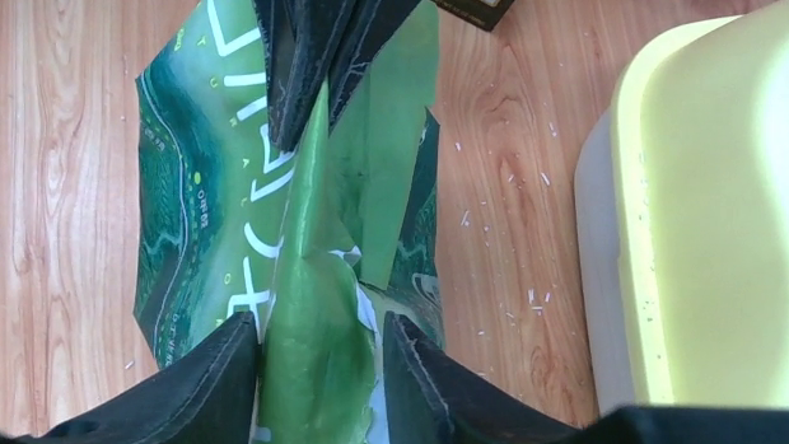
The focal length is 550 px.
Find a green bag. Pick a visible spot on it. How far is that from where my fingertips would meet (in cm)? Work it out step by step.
Where the fingertips would meet: at (295, 330), depth ≈ 14.9 cm
Green bag: at (290, 235), depth ≈ 13.5 cm
Ahead = object depth − fingertip depth = 13.5 − 14.9 = -1.4 cm
Right of the fingertips ≈ -0.1 cm
Down from the fingertips ≈ -2.5 cm
Distance = √(ahead² + right² + down²) = √((-1.4)² + (-0.1)² + (-2.5)²) = 2.9 cm
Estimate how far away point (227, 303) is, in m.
0.169
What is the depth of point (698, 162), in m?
0.244
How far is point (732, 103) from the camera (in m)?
0.229
